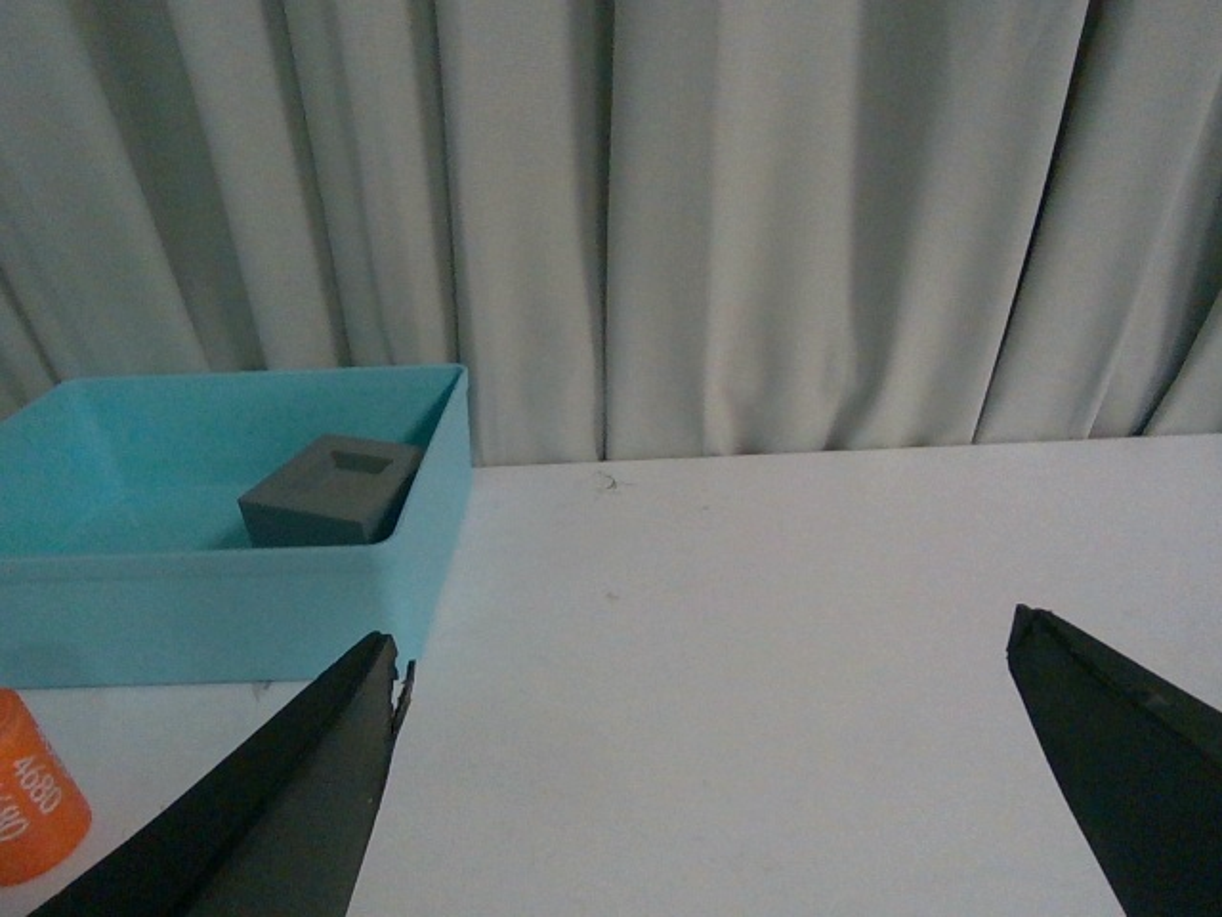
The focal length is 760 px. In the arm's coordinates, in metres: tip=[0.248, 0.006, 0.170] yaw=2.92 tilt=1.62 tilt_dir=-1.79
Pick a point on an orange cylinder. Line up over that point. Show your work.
Orange cylinder: pixel (29, 812)
Going straight down, the gripper lands: below the image
Offset right in the image ≈ -0.274 m
Offset up in the image ≈ 0.146 m
Image right, in the arm's axes = (cos(yaw), sin(yaw)) = (cos(2.92), sin(2.92)) = (-0.976, 0.220)
Image up, in the arm's axes = (-sin(yaw), cos(yaw)) = (-0.220, -0.976)
Move = offset right × image right + offset up × image up = -0.274 × (-0.976, 0.220) + 0.146 × (-0.220, -0.976) = (0.235, -0.203) m
Target = tip + move = (0.248, 0.006) + (0.235, -0.203) = (0.483, -0.197) m
Length of the move = √(0.235² + (-0.203)²) = 0.311 m
Lined up before moving (within 0.02 m)? 0.311 ≥ 0.02, so no
